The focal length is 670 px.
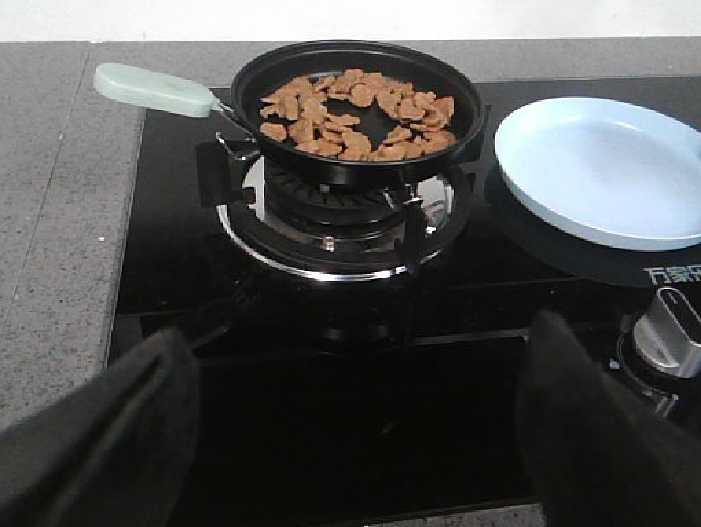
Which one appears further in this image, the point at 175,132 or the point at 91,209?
the point at 175,132

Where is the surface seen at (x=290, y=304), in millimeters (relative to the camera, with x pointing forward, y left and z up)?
(413, 36, -25)

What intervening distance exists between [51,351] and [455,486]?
0.23 meters

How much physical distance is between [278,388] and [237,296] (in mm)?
74

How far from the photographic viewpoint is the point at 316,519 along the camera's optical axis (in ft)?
1.04

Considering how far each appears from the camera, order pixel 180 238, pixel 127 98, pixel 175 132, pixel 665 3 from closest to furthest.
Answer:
1. pixel 127 98
2. pixel 180 238
3. pixel 175 132
4. pixel 665 3

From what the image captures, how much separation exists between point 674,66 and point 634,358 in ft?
1.43

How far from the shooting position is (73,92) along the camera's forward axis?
588mm

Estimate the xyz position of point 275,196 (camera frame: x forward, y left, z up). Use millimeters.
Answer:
(447, 50, 45)

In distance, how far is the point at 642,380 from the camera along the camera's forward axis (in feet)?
1.25

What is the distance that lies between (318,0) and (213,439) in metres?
0.47

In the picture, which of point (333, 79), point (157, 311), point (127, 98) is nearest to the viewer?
point (127, 98)

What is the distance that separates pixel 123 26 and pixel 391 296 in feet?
1.38

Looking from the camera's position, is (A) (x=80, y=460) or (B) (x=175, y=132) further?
(B) (x=175, y=132)

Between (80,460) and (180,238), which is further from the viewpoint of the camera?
(180,238)

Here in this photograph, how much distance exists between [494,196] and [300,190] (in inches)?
6.12

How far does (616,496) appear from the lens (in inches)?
3.40

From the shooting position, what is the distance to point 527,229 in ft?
1.56

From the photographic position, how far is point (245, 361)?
0.38 m

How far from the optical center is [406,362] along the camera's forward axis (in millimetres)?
385

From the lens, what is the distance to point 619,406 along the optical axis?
88 mm

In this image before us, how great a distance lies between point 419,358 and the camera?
387 millimetres

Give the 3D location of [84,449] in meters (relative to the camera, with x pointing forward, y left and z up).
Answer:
(0.081, 0.031, -0.021)
